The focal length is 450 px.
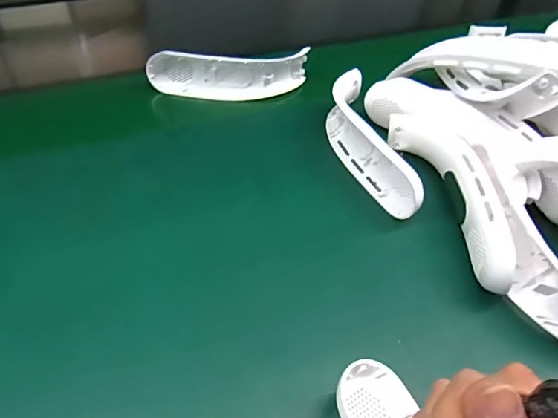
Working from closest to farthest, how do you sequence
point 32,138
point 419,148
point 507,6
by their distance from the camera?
1. point 419,148
2. point 32,138
3. point 507,6

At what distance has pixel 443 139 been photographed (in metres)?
0.45

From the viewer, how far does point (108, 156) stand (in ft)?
1.66

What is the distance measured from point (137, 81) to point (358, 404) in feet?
1.61

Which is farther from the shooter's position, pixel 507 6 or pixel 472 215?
pixel 507 6

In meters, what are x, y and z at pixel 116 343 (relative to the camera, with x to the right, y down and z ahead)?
(-0.136, 0.111, 0.360)

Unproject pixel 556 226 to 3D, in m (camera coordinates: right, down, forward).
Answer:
(0.249, 0.017, 0.440)

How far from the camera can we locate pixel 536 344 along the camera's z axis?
1.199ft

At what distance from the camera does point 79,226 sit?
44.0 centimetres

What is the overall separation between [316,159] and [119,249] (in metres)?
0.23

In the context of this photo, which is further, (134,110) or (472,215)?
(134,110)

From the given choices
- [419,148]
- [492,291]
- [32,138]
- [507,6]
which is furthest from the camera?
[507,6]

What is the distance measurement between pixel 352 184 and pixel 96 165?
0.923 ft

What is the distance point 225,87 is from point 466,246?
332 mm

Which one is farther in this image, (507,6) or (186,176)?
(507,6)

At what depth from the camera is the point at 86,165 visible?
1.625 ft

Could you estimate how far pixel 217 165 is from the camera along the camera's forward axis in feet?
1.64

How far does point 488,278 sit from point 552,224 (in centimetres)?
11.2

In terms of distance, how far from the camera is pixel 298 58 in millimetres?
574

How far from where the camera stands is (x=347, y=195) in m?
0.47

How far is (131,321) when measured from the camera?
1.240 feet

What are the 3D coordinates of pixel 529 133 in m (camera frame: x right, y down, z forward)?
(0.234, -0.071, 0.461)

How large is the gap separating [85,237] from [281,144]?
232 millimetres
